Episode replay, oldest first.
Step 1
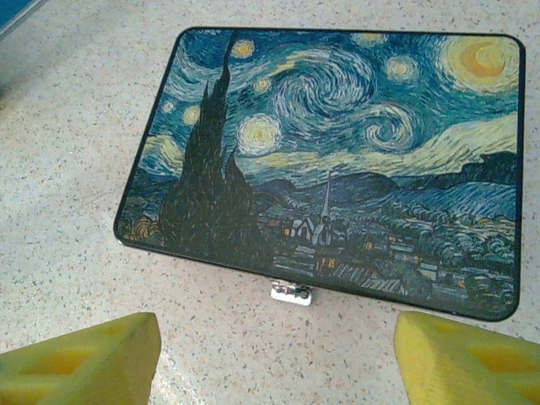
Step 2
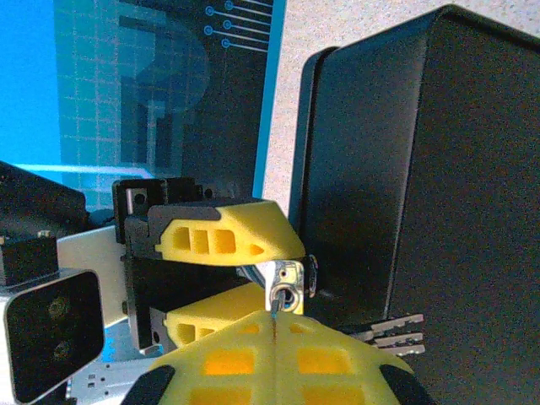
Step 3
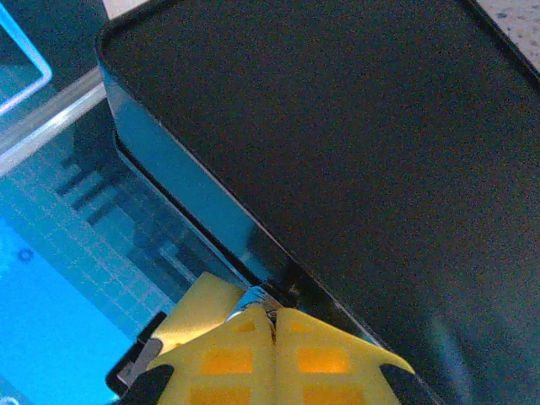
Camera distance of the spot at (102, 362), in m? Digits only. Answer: 0.656
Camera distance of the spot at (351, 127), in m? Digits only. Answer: 0.135
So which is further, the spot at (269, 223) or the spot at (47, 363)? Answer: spot at (47, 363)
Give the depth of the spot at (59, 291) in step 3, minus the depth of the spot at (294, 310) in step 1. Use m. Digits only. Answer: 0.389
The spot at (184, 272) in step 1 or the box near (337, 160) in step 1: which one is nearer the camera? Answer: box near (337, 160) in step 1
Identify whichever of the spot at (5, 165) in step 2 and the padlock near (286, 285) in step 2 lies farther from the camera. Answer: spot at (5, 165) in step 2
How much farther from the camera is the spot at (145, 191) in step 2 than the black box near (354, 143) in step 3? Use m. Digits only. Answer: 0.046
